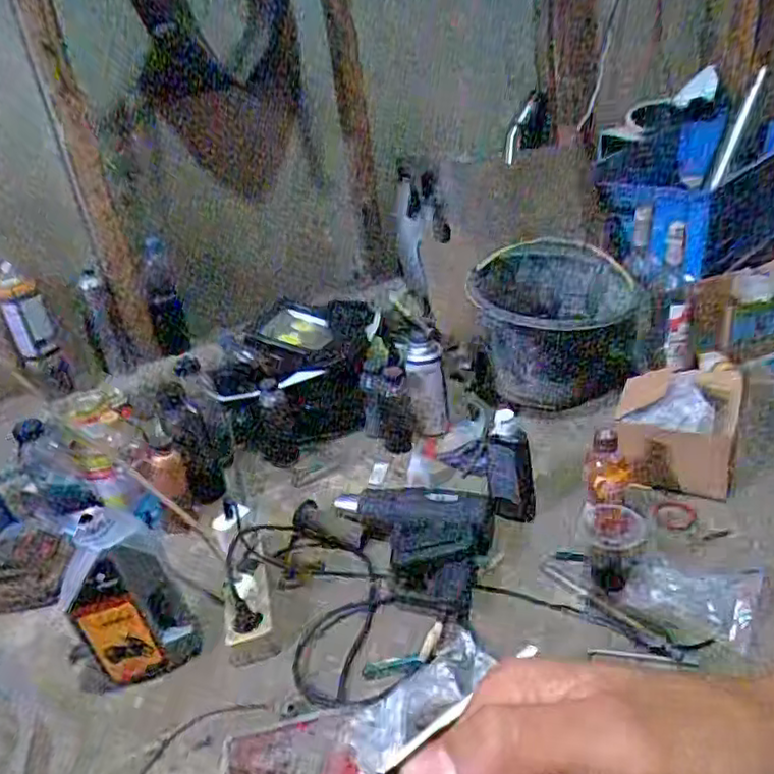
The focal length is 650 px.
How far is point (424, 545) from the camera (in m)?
0.837
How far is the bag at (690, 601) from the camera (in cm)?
75.7
